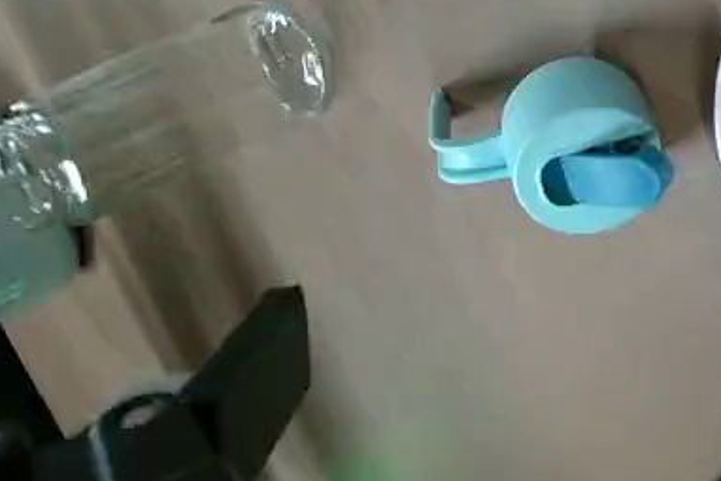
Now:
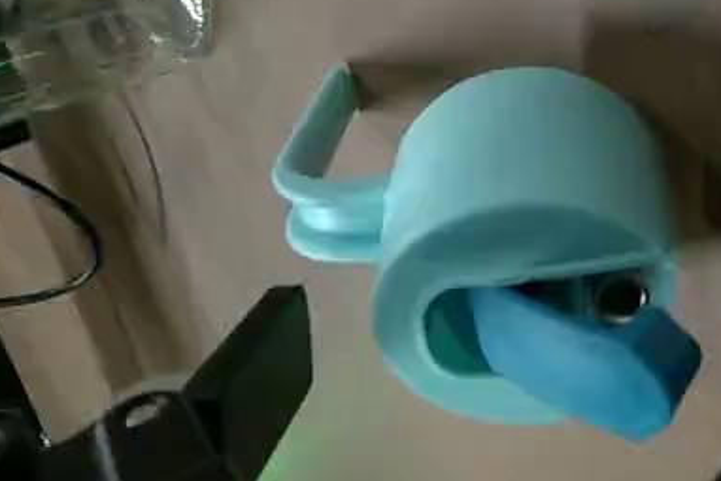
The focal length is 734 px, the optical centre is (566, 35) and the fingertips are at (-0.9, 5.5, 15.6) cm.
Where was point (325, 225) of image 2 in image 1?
[466, 165]
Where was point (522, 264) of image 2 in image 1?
[583, 141]
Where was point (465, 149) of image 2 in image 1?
[542, 99]
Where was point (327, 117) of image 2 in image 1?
[441, 119]
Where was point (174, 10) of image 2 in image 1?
[299, 82]
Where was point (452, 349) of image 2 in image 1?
[557, 195]
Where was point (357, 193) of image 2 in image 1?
[483, 141]
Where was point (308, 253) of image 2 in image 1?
[459, 182]
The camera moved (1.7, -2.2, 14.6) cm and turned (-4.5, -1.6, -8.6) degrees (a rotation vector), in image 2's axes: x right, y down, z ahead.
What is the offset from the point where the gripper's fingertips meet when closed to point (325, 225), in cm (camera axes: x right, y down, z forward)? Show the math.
Same point in image 1: (466, 165)
Lens distortion: small
Corrected for the turn = (466, 165) rotated by (4.5, 1.6, 8.6) degrees = (474, 91)
Shift in x = 474 - 325 = 149 px
Pixels from centre = 474 - 566 = -92 px
Depth = (focal length * move right - pixels from centre * move ahead) / shift = (734 * 1.7 - (-92) * 14.6) / 149 = (1247.8 - (-1343.2)) / 149 = 2591 / 149 = 17.4 cm
Right of the camera = (x - centre x) * depth / focal length = (325 - 566) * 17.4 / 734 = -5.7 cm
Down from the camera = (y - centre y) * depth / focal length = (225 - 35) * 17.4 / 734 = 4.5 cm
From the fingertips = (right, down, depth) - fingertips = (-5.7, 4.5, 17.4) - (-0.9, 5.5, 15.6) = (-4.8, -1.0, 1.8) cm
Would closing now pinch that exact spot? no
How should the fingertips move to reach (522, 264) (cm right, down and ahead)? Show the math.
Same point in image 1: (583, 141)
Lens distortion: small
Corrected for the turn = (583, 141) rotated by (4.5, 1.6, 8.6) degrees = (592, 86)
Shift in y = 86 - 264 = -178 px
Pixels from centre = 86 - 35 = 51 px
Depth = (focal length * move down - pixels from centre * move ahead) / shift = (734 * (-2.2) - 51 * 14.6) / (-178) = (-1614.8 - 744.6) / (-178) = -2359.4 / (-178) = 13.3 cm
Right of the camera = (x - centre x) * depth / focal length = (522 - 566) * 13.3 / 734 = -0.8 cm
Down from the camera = (y - centre y) * depth / focal length = (264 - 35) * 13.3 / 734 = 4.1 cm
From the fingertips = (right, down, depth) - fingertips = (-0.8, 4.1, 13.3) - (-0.9, 5.5, 15.6) = (0.1, -1.4, -2.3) cm
Would closing now pinch that exact spot? maybe
